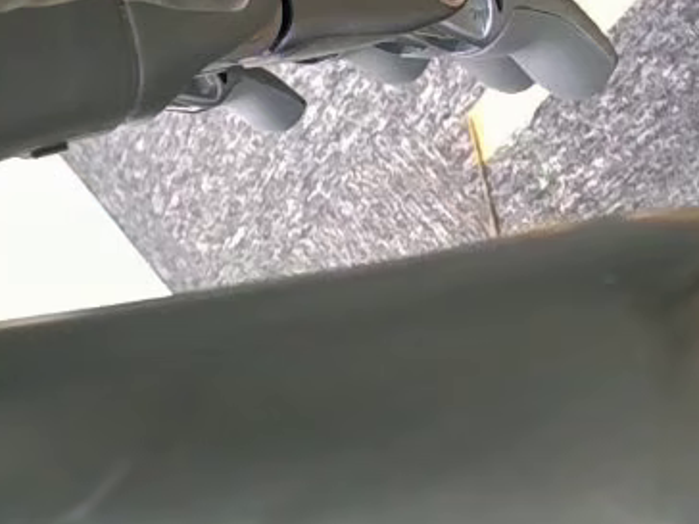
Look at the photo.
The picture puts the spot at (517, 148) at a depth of 86.4 cm.
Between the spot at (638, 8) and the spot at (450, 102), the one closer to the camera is the spot at (638, 8).
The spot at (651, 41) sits 72.1 cm from the camera.
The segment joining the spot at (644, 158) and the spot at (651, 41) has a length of 10.8 cm.
